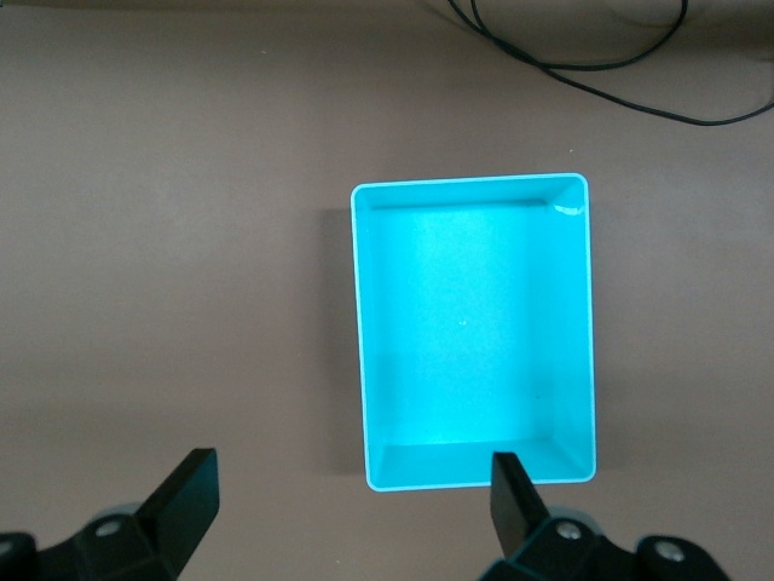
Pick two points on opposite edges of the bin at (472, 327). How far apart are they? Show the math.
Real size ≈ 31.4 cm
Opposite edges: (468, 179), (482, 485)
Size in pixels = √((482 - 468)² + (485 - 179)²) = 306 px
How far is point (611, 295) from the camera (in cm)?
57.2
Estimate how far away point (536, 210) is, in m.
0.56
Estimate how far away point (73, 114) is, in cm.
57.2
